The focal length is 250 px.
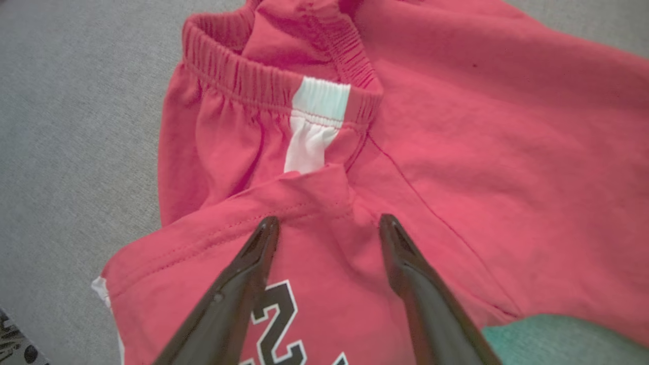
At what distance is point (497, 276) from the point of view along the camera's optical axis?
10.2 centimetres

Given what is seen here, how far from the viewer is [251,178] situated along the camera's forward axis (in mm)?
118

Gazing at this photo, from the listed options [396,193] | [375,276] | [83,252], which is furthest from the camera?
[83,252]

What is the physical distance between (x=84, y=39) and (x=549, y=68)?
31.1 centimetres

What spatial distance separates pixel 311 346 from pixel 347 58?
130 millimetres

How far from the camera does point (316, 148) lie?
0.11 m

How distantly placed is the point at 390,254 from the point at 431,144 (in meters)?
0.06

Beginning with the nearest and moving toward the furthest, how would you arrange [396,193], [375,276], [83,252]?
[375,276]
[396,193]
[83,252]

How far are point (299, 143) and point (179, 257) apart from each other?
2.83 inches

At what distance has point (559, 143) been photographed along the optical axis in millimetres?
109

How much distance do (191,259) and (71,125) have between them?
0.15 metres

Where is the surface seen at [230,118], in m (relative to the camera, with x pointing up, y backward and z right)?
(0.040, -0.116, -0.044)

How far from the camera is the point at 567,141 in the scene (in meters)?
0.11

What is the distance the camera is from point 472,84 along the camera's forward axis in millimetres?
120

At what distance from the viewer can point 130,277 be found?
0.360 feet

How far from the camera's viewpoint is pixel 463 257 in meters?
0.10

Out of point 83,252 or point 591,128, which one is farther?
point 83,252

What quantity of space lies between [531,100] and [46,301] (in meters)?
0.29

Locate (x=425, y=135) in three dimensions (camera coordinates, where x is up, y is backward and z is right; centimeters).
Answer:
(3.3, -12.1, 4.9)

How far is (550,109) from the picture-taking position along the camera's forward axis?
11.2 cm

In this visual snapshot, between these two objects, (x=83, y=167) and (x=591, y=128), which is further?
(x=83, y=167)

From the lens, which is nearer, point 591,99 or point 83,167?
point 591,99

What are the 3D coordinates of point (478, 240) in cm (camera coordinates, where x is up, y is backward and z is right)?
(-1.6, -10.7, 6.6)
